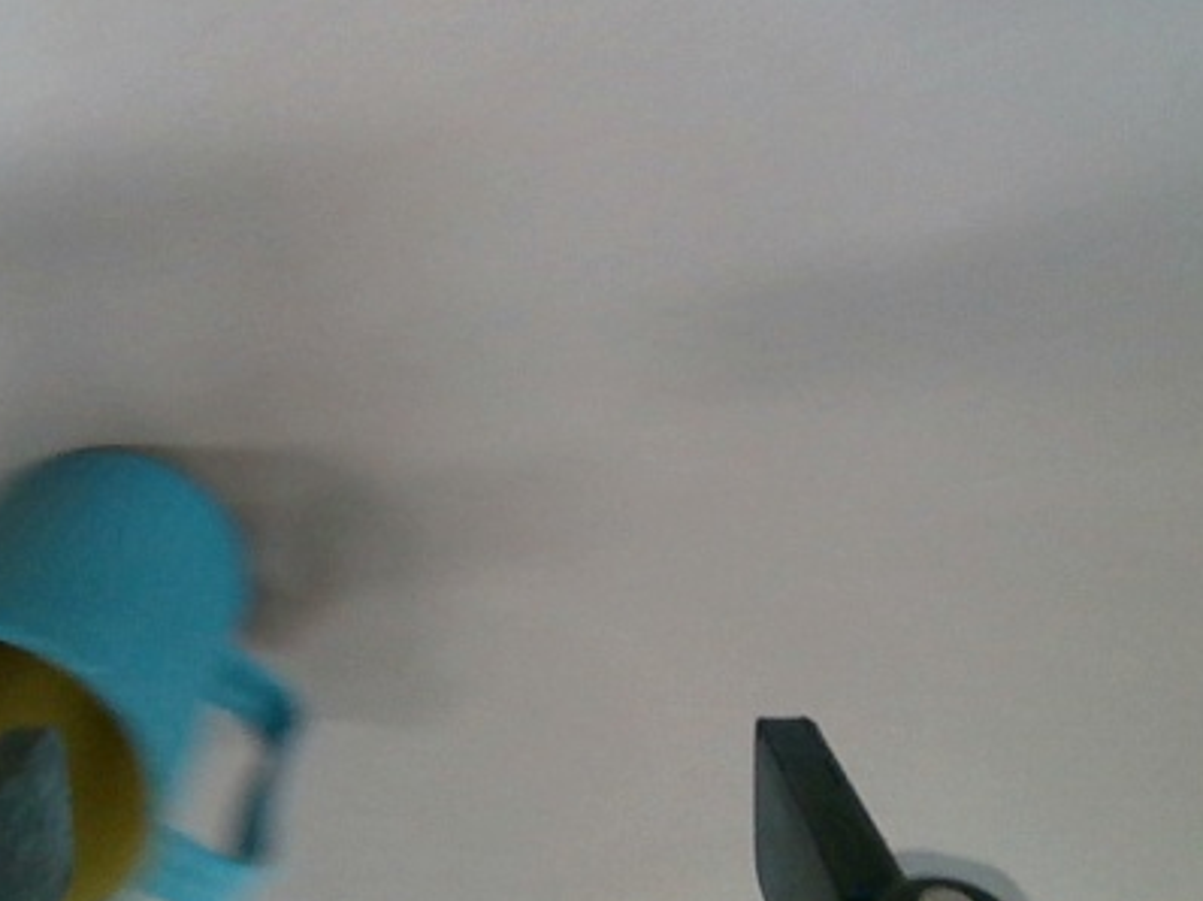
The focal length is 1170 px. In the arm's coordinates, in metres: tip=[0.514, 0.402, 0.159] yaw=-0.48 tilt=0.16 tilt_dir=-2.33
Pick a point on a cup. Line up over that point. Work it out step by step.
Cup: pixel (83, 612)
Spot straight below the gripper: (469, 385)
Offset right in the picture ≈ -0.074 m
Offset up in the picture ≈ -0.020 m
Picture right, in the arm's axes = (cos(yaw), sin(yaw)) = (cos(-0.48), sin(-0.48)) = (0.887, -0.462)
Picture up, in the arm's axes = (-sin(yaw), cos(yaw)) = (0.462, 0.887)
Move = offset right × picture right + offset up × picture up = -0.074 × (0.887, -0.462) + (-0.020) × (0.462, 0.887) = (-0.075, 0.016) m
Goal = tip + move = (0.514, 0.402) + (-0.075, 0.016) = (0.439, 0.418) m
Length of the move = √((-0.075)² + 0.016²) = 0.077 m
Already lined up (within 0.02 m)? 0.077 ≥ 0.02, so no
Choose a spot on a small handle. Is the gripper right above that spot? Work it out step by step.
Small handle: pixel (213, 884)
Spot straight below the gripper: (469, 385)
Offset right in the picture ≈ -0.059 m
Offset up in the picture ≈ -0.101 m
Picture right, in the arm's axes = (cos(yaw), sin(yaw)) = (cos(-0.48), sin(-0.48)) = (0.887, -0.462)
Picture up, in the arm's axes = (-sin(yaw), cos(yaw)) = (0.462, 0.887)
Move = offset right × picture right + offset up × picture up = -0.059 × (0.887, -0.462) + (-0.101) × (0.462, 0.887) = (-0.099, -0.062) m
Goal = tip + move = (0.514, 0.402) + (-0.099, -0.062) = (0.415, 0.340) m
Length of the move = √((-0.099)² + (-0.062)²) = 0.117 m
Lined up (within 0.02 m)? 0.117 ≥ 0.02, so no
